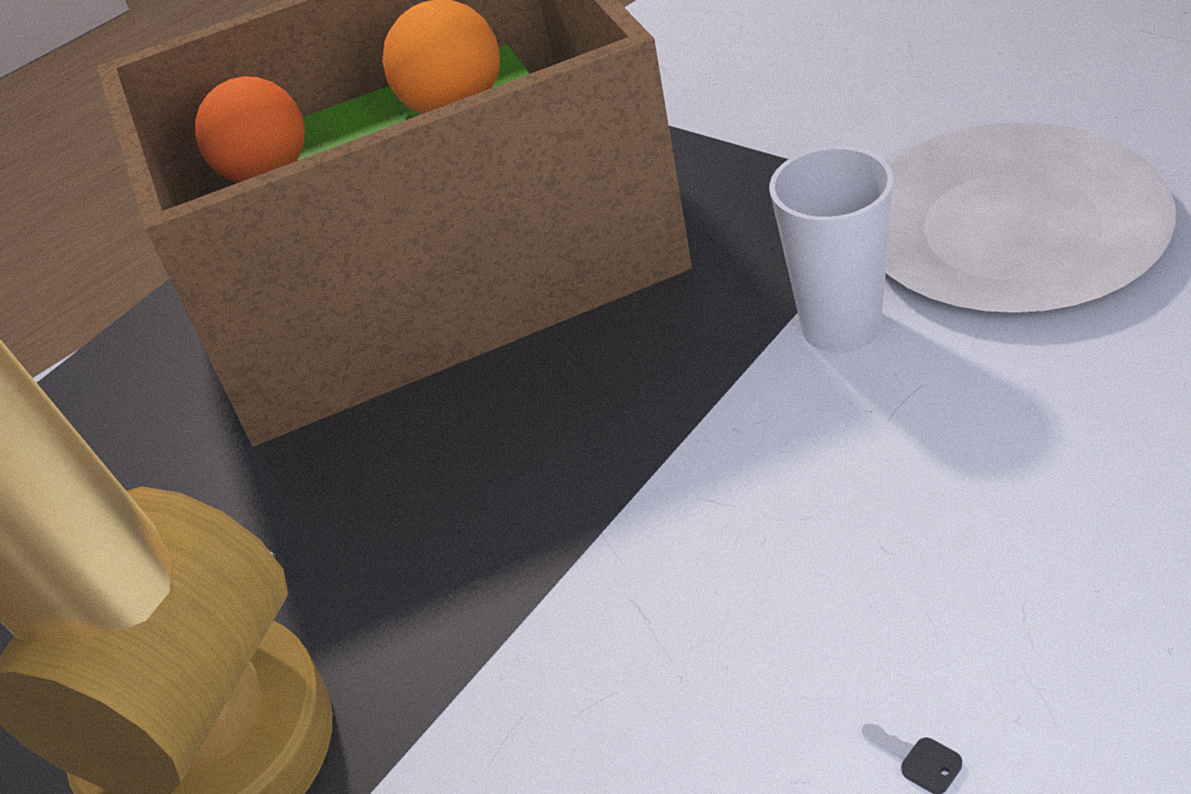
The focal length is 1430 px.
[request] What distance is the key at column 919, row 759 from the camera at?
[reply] 649 millimeters or so.
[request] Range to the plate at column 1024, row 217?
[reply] I'd estimate 902 millimeters.
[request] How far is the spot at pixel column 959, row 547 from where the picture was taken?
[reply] The depth is 734 millimeters.
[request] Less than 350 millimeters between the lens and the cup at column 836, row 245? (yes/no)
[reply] No.
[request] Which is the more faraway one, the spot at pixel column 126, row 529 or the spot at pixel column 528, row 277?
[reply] The farther one is the spot at pixel column 528, row 277.
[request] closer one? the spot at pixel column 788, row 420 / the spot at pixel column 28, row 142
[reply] The spot at pixel column 788, row 420 is the nearer one.
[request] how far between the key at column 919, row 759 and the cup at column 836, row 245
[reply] Close to 281 millimeters.
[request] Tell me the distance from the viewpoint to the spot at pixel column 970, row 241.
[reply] The spot at pixel column 970, row 241 sits about 894 millimeters away.
